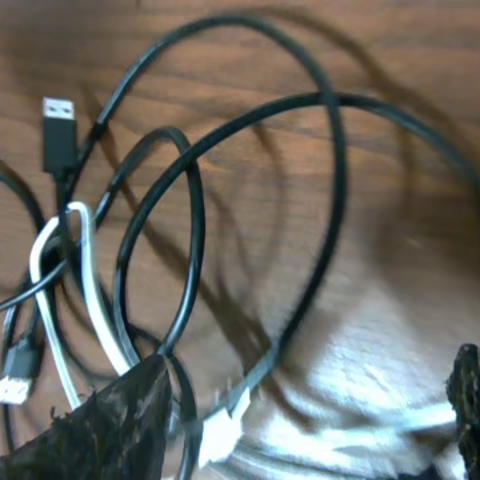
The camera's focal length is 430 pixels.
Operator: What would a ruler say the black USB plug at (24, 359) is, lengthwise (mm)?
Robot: 37 mm.
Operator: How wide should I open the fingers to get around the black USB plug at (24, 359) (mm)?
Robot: 17 mm.
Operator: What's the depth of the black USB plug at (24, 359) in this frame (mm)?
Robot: 220 mm.
